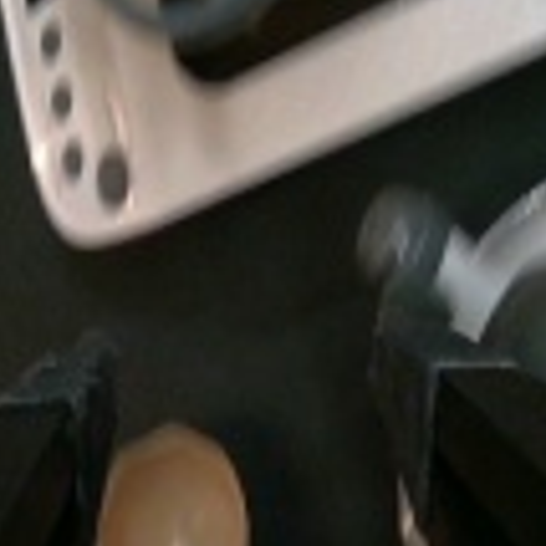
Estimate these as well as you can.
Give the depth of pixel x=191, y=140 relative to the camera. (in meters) 0.241
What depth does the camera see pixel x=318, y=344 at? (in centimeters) 25.2
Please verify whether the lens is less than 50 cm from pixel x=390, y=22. yep
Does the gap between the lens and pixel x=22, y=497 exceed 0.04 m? yep
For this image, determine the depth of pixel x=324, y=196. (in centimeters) 25.6
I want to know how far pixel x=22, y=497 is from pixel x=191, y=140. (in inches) 6.3
